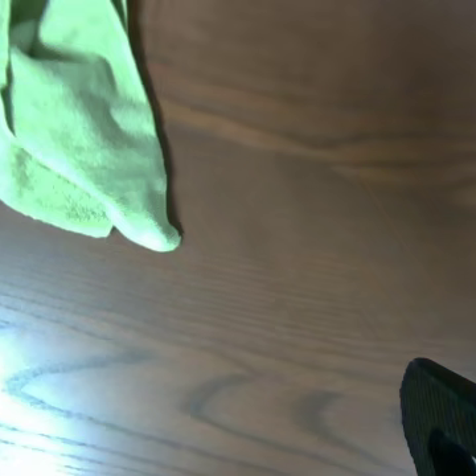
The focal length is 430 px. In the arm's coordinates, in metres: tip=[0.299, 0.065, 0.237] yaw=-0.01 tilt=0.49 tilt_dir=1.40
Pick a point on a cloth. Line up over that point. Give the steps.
Cloth: at (29, 99)
Going straight down, the gripper lands at: (161, 298)
Error right in the picture ≈ -0.103 m
Error up in the picture ≈ 0.152 m
Picture right, in the arm's axes = (cos(yaw), sin(yaw)) = (cos(-0.01), sin(-0.01)) = (1.000, -0.010)
Picture up, in the arm's axes = (-sin(yaw), cos(yaw)) = (0.010, 1.000)
Move = error right × picture right + error up × picture up = -0.103 × (1.000, -0.010) + 0.152 × (0.010, 1.000) = (-0.101, 0.153) m
Goal = tip + move = (0.299, 0.065) + (-0.101, 0.153) = (0.198, 0.218) m
Length of the move = √((-0.101)² + 0.153²) = 0.183 m
Lined up to begin with (within 0.02 m)? 0.183 ≥ 0.02, so no
